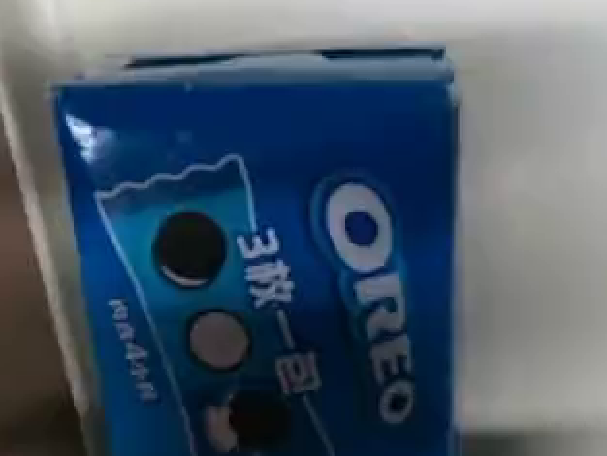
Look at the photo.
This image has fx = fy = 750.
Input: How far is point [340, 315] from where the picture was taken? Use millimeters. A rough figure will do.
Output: about 115 millimetres
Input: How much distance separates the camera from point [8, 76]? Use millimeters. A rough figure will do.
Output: about 173 millimetres
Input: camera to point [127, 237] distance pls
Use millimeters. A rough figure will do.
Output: about 118 millimetres
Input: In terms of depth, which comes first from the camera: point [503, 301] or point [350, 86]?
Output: point [350, 86]
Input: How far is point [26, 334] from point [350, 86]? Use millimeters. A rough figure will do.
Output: about 126 millimetres
